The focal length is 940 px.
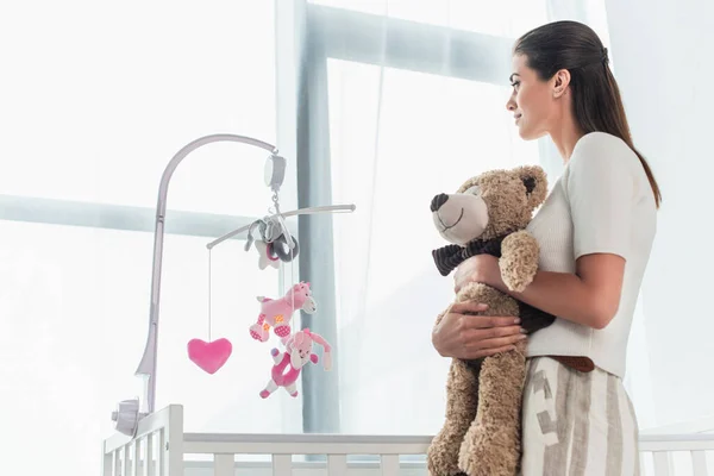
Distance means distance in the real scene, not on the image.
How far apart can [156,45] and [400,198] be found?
2.16 feet

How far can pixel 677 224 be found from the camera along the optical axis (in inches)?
89.7

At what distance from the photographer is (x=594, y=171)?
123cm

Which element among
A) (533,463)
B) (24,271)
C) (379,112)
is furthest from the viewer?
(379,112)

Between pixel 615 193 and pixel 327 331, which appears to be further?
pixel 327 331

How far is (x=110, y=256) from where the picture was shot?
1.95 m

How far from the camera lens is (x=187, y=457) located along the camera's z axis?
1.87m

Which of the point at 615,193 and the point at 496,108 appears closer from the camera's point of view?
the point at 615,193

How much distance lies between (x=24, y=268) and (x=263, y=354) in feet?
1.71

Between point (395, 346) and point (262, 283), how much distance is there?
0.35 metres

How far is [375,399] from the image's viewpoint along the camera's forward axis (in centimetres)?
211

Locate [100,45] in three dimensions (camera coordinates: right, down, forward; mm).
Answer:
(-558, -418, 2043)

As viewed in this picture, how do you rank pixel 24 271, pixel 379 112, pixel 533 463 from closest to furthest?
1. pixel 533 463
2. pixel 24 271
3. pixel 379 112

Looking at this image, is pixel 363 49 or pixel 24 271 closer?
pixel 24 271

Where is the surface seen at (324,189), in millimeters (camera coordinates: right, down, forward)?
(-75, -111, 2160)

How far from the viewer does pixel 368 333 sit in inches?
83.6

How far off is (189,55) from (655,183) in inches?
46.2

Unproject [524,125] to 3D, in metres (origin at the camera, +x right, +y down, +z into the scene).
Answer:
(0.25, -0.17, 1.39)

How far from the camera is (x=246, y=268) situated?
6.72 feet

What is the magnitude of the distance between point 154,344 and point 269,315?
0.20m

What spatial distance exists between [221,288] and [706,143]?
1.18 metres

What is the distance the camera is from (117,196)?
199 centimetres

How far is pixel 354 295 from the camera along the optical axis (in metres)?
2.12
